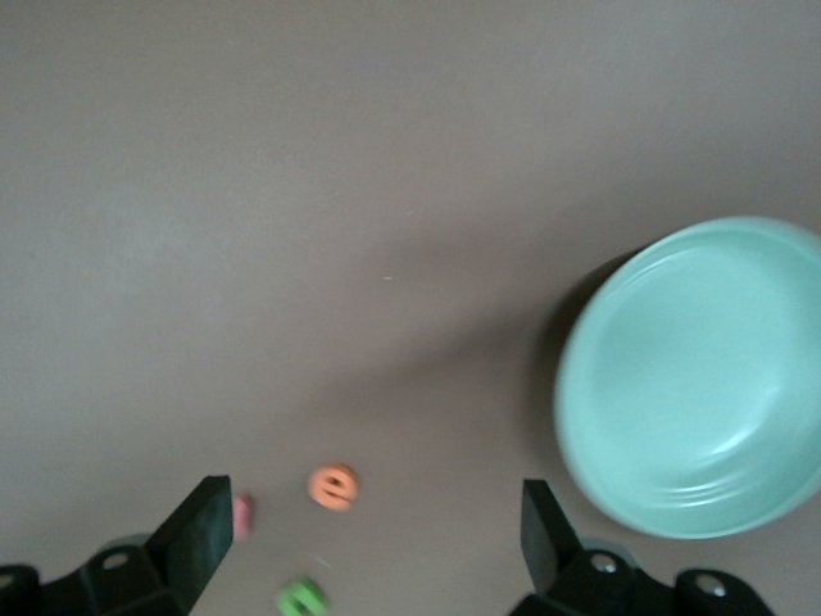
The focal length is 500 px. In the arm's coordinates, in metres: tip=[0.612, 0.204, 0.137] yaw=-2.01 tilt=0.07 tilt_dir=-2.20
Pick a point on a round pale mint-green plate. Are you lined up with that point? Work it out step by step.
Round pale mint-green plate: pixel (699, 377)
Spot straight below the gripper: (378, 379)
Offset right in the image ≈ 0.204 m
Offset up in the image ≈ -0.006 m
Image right, in the arm's axes = (cos(yaw), sin(yaw)) = (cos(-2.01), sin(-2.01)) = (-0.425, -0.905)
Image up, in the arm's axes = (-sin(yaw), cos(yaw)) = (0.905, -0.425)
Move = offset right × image right + offset up × image up = 0.204 × (-0.425, -0.905) + (-0.006) × (0.905, -0.425) = (-0.092, -0.182) m
Target = tip + move = (0.612, 0.204) + (-0.092, -0.182) = (0.520, 0.022) m
Distance to move = √((-0.092)² + (-0.182)²) = 0.204 m
Lined up (within 0.02 m)? 0.204 ≥ 0.02, so no
